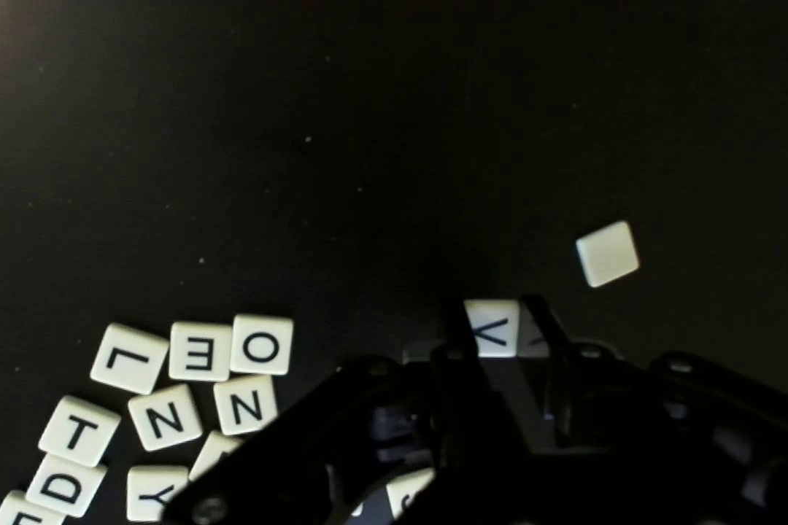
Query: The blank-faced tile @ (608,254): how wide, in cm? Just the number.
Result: 2.2
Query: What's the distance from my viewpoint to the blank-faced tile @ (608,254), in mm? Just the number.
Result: 193
